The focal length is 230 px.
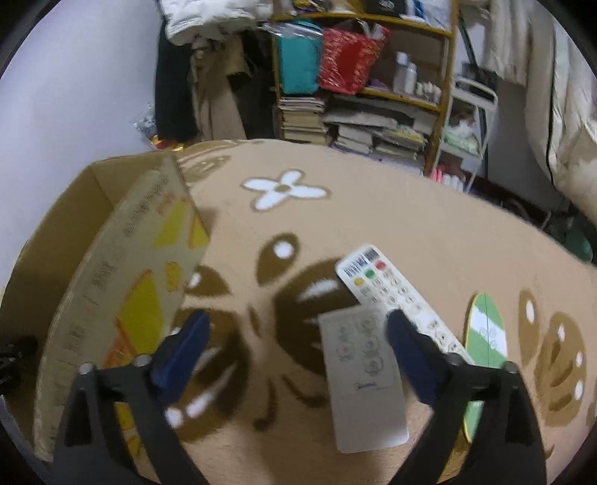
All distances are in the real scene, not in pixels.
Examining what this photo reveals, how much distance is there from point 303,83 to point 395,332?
913 mm

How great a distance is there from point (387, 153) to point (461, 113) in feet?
1.333

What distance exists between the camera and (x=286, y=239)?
22.5 centimetres

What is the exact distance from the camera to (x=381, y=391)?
0.120m

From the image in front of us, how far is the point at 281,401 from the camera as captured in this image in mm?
136

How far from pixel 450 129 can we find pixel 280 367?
964mm

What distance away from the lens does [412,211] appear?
25.1cm

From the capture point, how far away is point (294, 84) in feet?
2.408

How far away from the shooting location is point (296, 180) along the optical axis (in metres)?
0.294

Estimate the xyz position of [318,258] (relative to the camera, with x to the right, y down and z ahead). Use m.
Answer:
(0.018, 0.010, 0.209)

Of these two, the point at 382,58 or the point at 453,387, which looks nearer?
the point at 453,387

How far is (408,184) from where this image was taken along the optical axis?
11.40 inches

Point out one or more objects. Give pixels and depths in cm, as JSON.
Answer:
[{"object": "thin grey remote", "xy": [362, 381], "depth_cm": 12.8}, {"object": "white button remote", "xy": [388, 287], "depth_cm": 17.0}]

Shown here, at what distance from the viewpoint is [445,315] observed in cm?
16.7

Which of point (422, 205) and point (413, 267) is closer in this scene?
point (413, 267)

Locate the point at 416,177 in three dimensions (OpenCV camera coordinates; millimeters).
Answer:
(178, -106, 305)

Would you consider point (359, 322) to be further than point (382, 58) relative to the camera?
No

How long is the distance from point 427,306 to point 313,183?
200 mm
